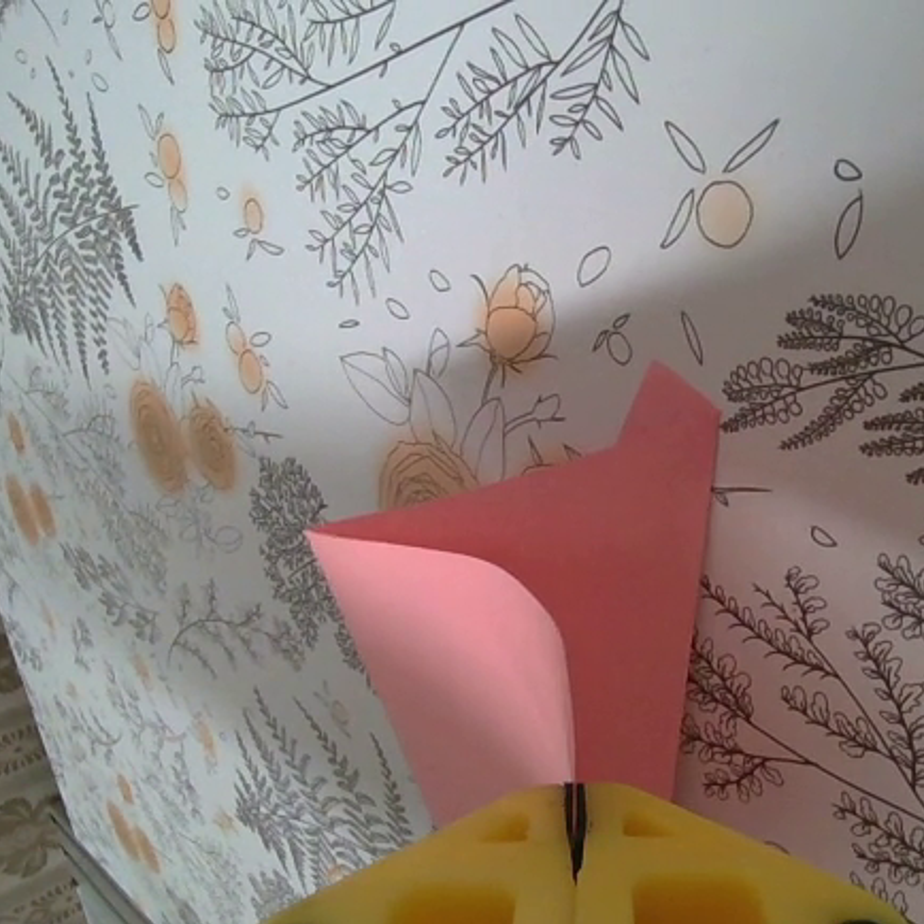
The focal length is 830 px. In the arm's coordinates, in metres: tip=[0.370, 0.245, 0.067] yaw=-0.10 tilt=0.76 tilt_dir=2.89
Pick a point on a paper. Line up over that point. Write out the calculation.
Paper: at (601, 575)
Spot straight below the gripper: (806, 650)
Gap right in the image ≈ -0.022 m
Gap up in the image ≈ 0.014 m
Image right, in the arm's axes = (cos(yaw), sin(yaw)) = (cos(-0.10), sin(-0.10)) = (0.995, -0.100)
Image up, in the arm's axes = (-sin(yaw), cos(yaw)) = (0.100, 0.995)
Move = gap right * image right + gap up * image up = -0.022 * (0.995, -0.100) + 0.014 * (0.100, 0.995) = (-0.020, 0.016) m
Target = tip + move = (0.370, 0.245) + (-0.020, 0.016) = (0.350, 0.261) m
Length of the move = sqrt((-0.020)^2 + 0.016^2) = 0.026 m
Lined up to begin with (within 0.02 m)? 0.026 >= 0.02, so no
